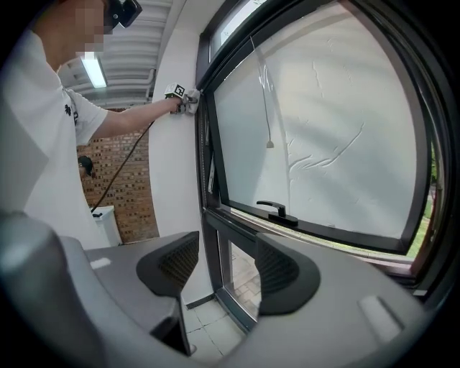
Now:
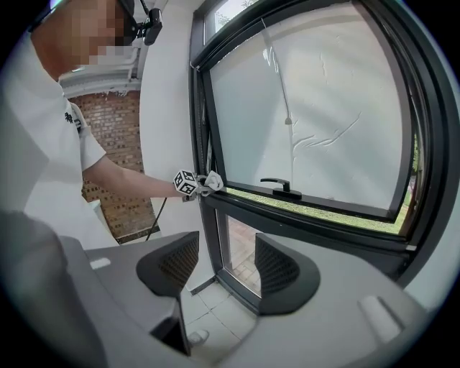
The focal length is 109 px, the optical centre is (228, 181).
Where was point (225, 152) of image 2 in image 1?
[227, 172]
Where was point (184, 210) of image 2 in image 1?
[185, 225]
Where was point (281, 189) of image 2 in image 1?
[276, 213]
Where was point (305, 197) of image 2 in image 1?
[303, 223]
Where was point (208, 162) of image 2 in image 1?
[210, 181]
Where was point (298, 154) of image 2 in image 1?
[295, 177]
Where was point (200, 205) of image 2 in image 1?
[202, 221]
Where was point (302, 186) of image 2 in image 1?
[298, 212]
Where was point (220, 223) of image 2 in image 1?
[221, 245]
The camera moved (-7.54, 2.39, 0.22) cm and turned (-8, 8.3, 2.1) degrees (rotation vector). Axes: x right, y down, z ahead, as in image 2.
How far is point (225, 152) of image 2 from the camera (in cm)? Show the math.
Match in image 1: (227, 172)
Lens distortion: small
Without the rotation = (227, 172) rotated by (8, -8.3, -2.1) degrees = (210, 157)
Shift in x = 210 - 225 = -15 px
Pixels from centre = 210 - 228 = -18 px
Depth = (focal length · move right - pixels from centre · move ahead) / shift = (109 · (-7.54) - (-18) · 0.22) / (-15) = (-821.86 - (-3.96)) / (-15) = -817.9 / (-15) = 54.5 cm
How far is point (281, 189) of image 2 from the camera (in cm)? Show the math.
Match in image 1: (276, 213)
Lens distortion: small
Without the rotation = (276, 213) rotated by (8, -8.3, -2.1) degrees = (258, 194)
Shift in x = 258 - 281 = -23 px
Pixels from centre = 258 - 228 = 30 px
Depth = (focal length · move right - pixels from centre · move ahead) / shift = (109 · (-7.54) - 30 · 0.22) / (-23) = (-821.86 - 6.6) / (-23) = -828.46 / (-23) = 36.0 cm
